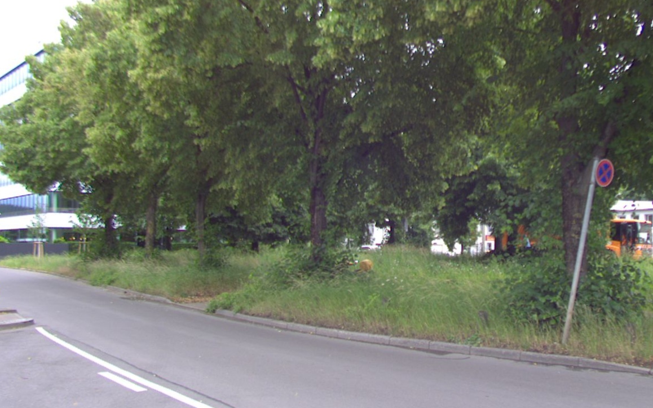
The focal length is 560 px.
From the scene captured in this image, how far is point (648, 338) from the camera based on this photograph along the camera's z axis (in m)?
7.79

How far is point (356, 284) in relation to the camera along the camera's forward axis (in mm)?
12930

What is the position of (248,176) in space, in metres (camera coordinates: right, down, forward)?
(-2.28, -0.78, 17.48)

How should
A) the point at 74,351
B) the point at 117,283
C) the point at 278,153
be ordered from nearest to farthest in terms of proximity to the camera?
the point at 74,351, the point at 278,153, the point at 117,283

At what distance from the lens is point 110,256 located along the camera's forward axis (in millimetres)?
35280

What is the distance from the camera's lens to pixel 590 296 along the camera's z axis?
8.87m

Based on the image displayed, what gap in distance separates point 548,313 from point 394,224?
30456 millimetres

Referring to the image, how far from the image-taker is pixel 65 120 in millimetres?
28479

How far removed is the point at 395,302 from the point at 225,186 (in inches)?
430

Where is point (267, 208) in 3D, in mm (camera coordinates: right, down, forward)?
(-2687, 245, 27080)

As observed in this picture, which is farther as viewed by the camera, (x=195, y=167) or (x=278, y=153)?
(x=195, y=167)

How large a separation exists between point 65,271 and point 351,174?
89.4 ft

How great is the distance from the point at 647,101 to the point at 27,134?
87.5ft

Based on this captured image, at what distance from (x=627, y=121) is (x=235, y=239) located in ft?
119

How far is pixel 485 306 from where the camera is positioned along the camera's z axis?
974 centimetres

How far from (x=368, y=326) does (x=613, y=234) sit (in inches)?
196

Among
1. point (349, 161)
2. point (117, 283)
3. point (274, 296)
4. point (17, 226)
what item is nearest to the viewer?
point (274, 296)

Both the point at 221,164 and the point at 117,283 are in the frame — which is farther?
the point at 117,283

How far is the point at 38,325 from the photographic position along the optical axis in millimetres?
14460

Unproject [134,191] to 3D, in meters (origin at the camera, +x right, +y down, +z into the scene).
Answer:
(-9.88, -0.58, 31.18)

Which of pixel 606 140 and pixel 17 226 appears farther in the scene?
pixel 17 226

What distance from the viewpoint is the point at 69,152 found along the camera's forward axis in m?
27.8

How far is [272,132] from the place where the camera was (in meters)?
15.7
